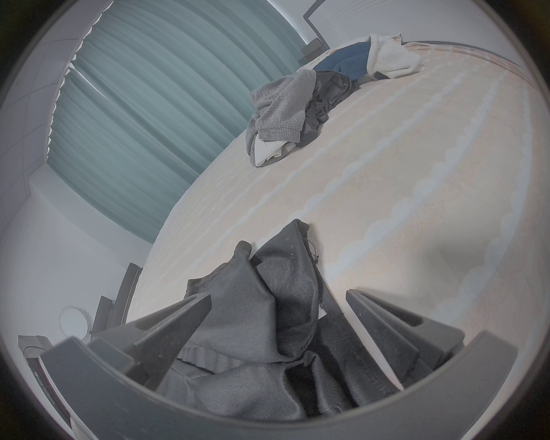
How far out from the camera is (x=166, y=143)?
47.85 inches

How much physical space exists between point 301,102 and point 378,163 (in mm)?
207

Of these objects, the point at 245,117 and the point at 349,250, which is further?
the point at 245,117

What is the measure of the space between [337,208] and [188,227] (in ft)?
1.603

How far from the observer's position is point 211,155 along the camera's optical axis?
4.653 feet

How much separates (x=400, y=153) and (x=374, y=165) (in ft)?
0.108

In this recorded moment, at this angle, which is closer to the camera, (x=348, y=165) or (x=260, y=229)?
(x=348, y=165)

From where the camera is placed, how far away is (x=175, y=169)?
1.423 metres

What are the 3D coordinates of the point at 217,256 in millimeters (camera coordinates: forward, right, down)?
(237, -95, 61)

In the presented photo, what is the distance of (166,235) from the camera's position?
74.3cm

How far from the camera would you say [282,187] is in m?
0.224

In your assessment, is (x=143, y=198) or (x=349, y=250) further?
(x=143, y=198)

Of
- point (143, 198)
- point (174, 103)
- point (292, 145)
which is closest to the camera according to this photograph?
point (292, 145)

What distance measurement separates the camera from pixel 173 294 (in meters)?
0.280

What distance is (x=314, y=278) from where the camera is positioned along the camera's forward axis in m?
0.107

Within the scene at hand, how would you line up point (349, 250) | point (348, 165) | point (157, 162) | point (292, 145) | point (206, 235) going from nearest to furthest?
point (349, 250) < point (348, 165) < point (292, 145) < point (206, 235) < point (157, 162)

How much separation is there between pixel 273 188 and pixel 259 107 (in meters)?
0.202

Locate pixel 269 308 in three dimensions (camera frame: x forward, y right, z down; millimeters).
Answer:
(109, -4, 70)

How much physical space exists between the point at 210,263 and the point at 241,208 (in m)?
0.113

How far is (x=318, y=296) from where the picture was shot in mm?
102

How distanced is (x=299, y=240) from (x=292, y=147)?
0.216 meters

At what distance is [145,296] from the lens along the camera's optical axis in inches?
17.93

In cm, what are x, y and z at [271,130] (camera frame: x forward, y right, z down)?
(23.8, -0.5, -15.8)
